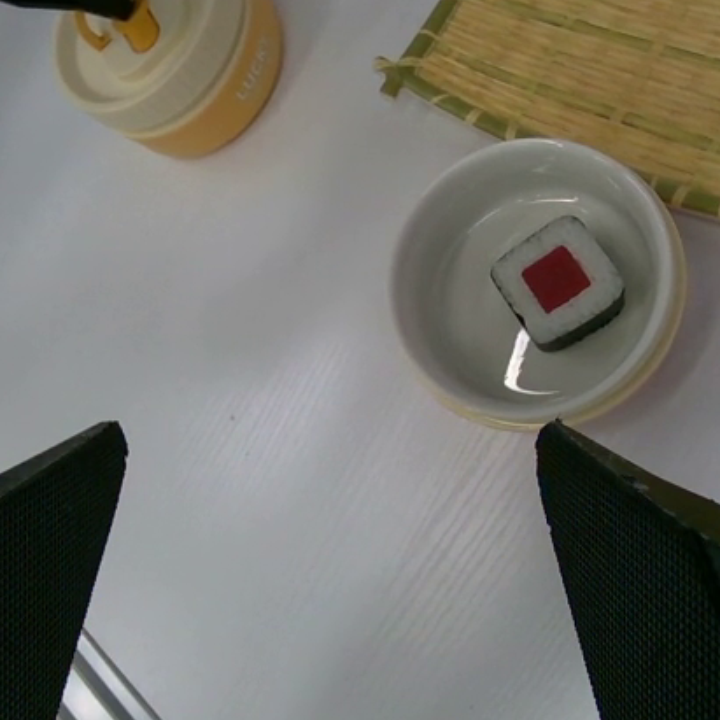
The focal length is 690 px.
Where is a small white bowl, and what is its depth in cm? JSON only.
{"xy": [461, 335], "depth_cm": 30.8}
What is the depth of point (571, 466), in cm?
12.7
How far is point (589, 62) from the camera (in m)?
0.31
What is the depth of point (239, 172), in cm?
39.5
